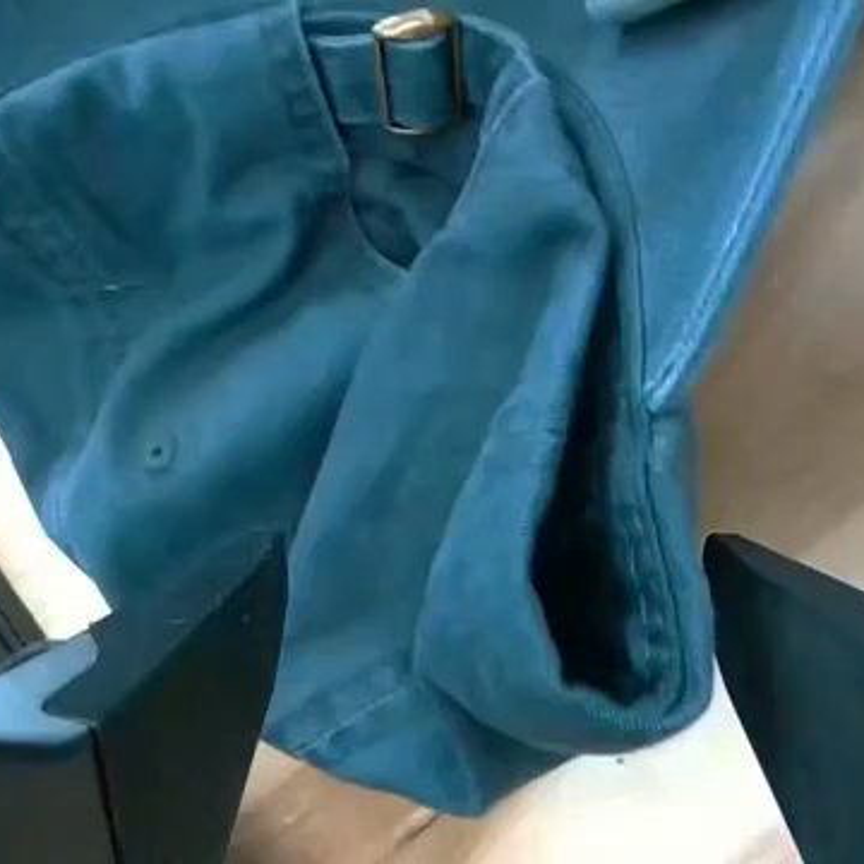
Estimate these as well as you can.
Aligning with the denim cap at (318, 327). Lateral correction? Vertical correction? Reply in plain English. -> Shift 35 mm to the left and 22 mm up.
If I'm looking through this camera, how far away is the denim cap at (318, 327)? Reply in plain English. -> It's about 160 mm away.
